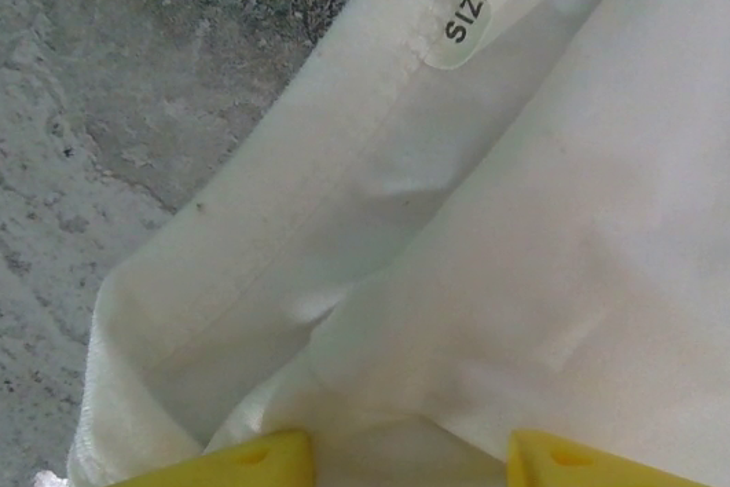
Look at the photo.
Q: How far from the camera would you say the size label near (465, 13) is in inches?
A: about 3.6 inches
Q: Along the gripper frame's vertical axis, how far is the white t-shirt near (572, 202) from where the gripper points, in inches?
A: up by 1.6 inches
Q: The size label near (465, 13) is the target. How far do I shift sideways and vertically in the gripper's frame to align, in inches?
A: right by 0.4 inches / up by 2.7 inches
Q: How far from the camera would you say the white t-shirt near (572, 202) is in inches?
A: about 3.7 inches
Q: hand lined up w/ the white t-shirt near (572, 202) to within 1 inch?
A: nope
